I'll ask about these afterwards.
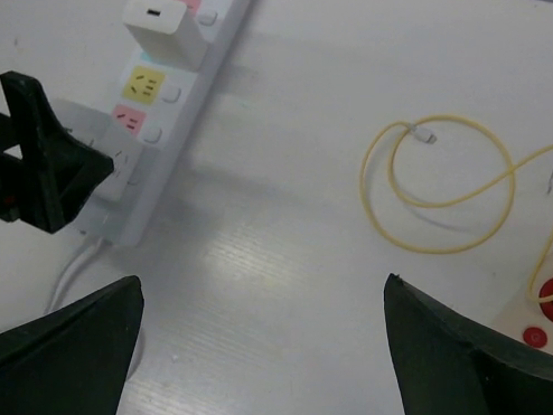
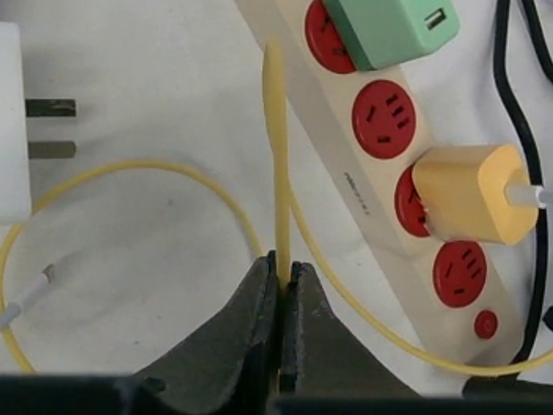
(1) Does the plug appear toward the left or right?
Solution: Right
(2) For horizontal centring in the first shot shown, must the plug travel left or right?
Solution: Right
